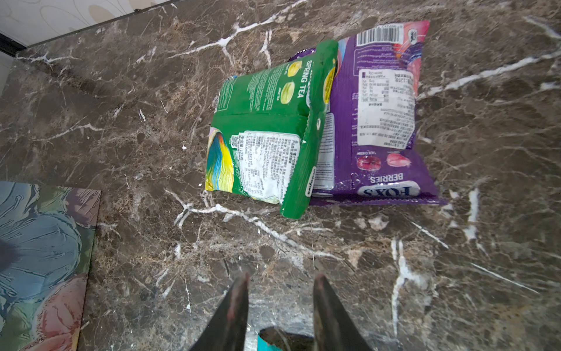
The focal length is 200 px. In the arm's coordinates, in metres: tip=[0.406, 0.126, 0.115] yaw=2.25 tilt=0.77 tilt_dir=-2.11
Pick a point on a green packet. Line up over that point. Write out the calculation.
Green packet: at (263, 131)
Going straight down, the gripper lands at: (311, 255)
Gap right in the picture ≈ -0.026 m
Gap up in the picture ≈ 0.100 m
Picture right, in the arm's axes = (cos(yaw), sin(yaw)) = (cos(2.25), sin(2.25)) = (-0.628, 0.778)
Picture up, in the arm's axes = (-sin(yaw), cos(yaw)) = (-0.778, -0.628)
Move = gap right · picture right + gap up · picture up = -0.026 · (-0.628, 0.778) + 0.100 · (-0.778, -0.628) = (-0.061, -0.083) m
Goal = tip + move = (0.406, 0.126) + (-0.061, -0.083) = (0.345, 0.043) m
Distance to move = √((-0.061)² + (-0.083)²) = 0.103 m
Lined up already (within 0.02 m)? 0.103 ≥ 0.02, so no
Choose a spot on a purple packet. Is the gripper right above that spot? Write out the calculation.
Purple packet: at (379, 115)
Going straight down, the gripper lands at: (311, 255)
Gap right in the picture ≈ 0.065 m
Gap up in the picture ≈ 0.103 m
Picture right, in the arm's axes = (cos(yaw), sin(yaw)) = (cos(2.25), sin(2.25)) = (-0.628, 0.778)
Picture up, in the arm's axes = (-sin(yaw), cos(yaw)) = (-0.778, -0.628)
Move = gap right · picture right + gap up · picture up = 0.065 · (-0.628, 0.778) + 0.103 · (-0.778, -0.628) = (-0.121, -0.014) m
Goal = tip + move = (0.406, 0.126) + (-0.121, -0.014) = (0.285, 0.112) m
Distance to move = √((-0.121)² + (-0.014)²) = 0.122 m
Lined up (within 0.02 m)? 0.122 ≥ 0.02, so no
